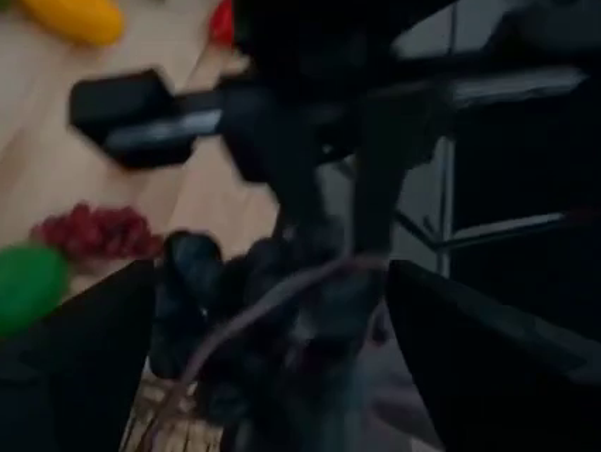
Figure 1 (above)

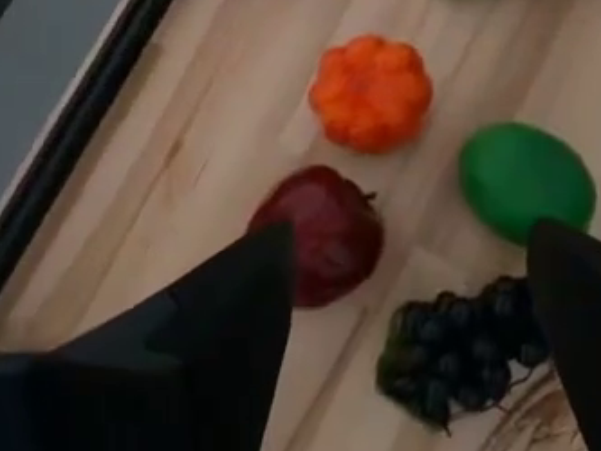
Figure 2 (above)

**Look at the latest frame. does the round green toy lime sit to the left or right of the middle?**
right

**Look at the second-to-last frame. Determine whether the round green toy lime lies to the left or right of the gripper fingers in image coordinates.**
left

